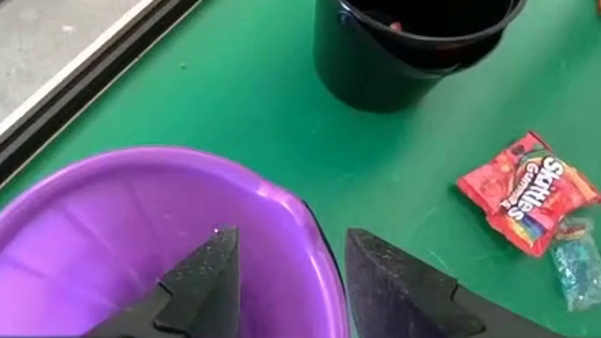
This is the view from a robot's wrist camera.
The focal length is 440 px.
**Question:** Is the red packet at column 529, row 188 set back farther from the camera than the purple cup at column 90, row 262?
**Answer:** Yes

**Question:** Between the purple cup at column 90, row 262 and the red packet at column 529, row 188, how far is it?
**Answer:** Roughly 32.2 centimetres

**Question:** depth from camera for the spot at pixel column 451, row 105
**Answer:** Roughly 39.8 centimetres

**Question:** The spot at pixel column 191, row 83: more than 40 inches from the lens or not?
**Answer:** No

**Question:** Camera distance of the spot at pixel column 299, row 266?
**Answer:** Roughly 19.5 centimetres

